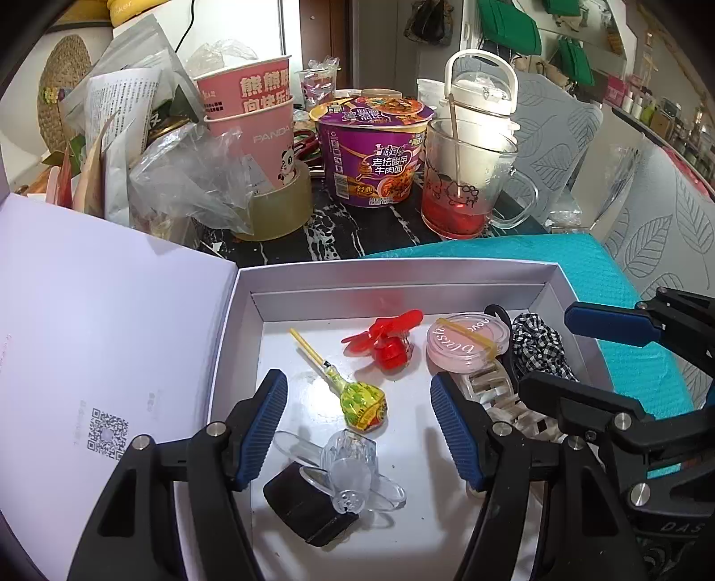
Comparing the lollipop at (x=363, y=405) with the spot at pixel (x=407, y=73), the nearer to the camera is the lollipop at (x=363, y=405).
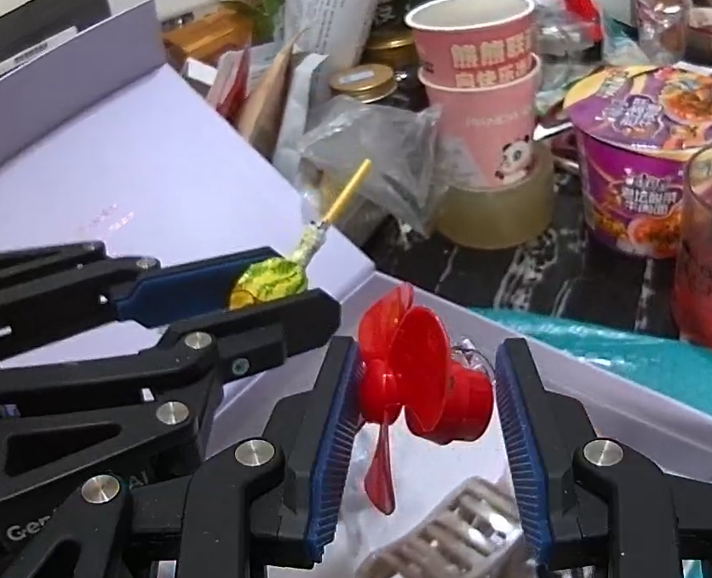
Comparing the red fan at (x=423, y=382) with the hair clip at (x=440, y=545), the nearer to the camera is the red fan.
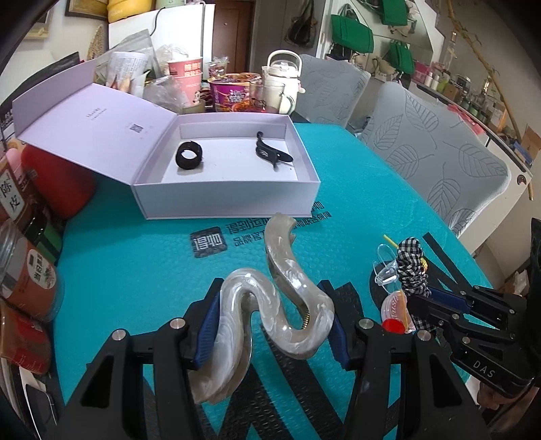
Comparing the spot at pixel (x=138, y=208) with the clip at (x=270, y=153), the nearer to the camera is the spot at pixel (x=138, y=208).
